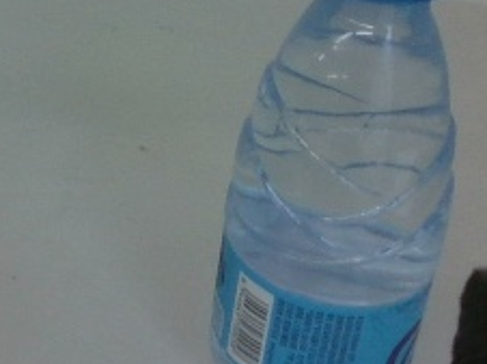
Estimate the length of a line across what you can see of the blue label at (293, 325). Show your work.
Actual size ≈ 5.7 cm
Endpoints: (216, 308), (409, 353)
Apparent size = √((409 − 216)² + (353 − 308)²) = 198 px
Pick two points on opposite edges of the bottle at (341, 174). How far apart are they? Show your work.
Actual size ≈ 6.0 cm
Endpoints: (235, 153), (451, 196)
Apparent size = √((451 − 235)² + (196 − 153)²) = 220 px
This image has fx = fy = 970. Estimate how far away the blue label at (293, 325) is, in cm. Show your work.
Depth = focal length × actual size / apparent size = 970 × 5.7 / 198 = 27.9 cm
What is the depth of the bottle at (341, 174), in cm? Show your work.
Depth = focal length × actual size / apparent size = 970 × 6.0 / 220 = 26.5 cm
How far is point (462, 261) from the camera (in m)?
0.40
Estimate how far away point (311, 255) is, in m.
0.27
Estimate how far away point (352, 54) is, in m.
0.25
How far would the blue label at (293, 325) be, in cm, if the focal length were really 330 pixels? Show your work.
Depth = focal length × actual size / apparent size = 330 × 5.7 / 198 = 9.5 cm
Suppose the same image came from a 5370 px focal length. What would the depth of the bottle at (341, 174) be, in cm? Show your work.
Depth = focal length × actual size / apparent size = 5370 × 6.0 / 220 = 146.5 cm
